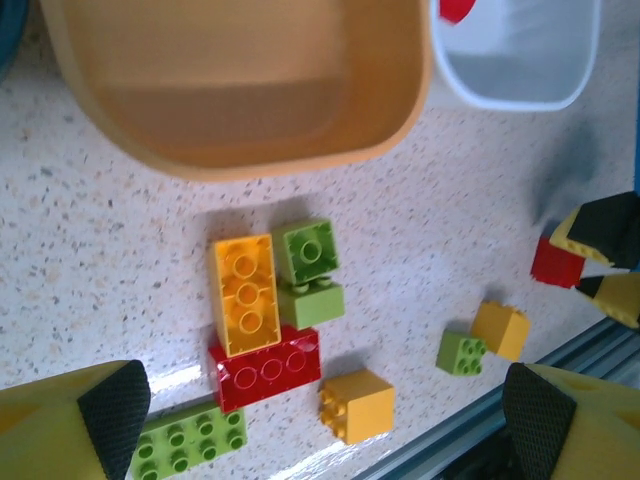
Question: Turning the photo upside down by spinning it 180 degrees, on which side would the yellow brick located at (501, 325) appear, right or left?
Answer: Left.

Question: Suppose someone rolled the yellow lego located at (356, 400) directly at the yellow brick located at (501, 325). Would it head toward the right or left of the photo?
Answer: Right.

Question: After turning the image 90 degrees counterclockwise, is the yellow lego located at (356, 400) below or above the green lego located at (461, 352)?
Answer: Below.

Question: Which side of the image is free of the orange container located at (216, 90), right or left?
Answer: Right.

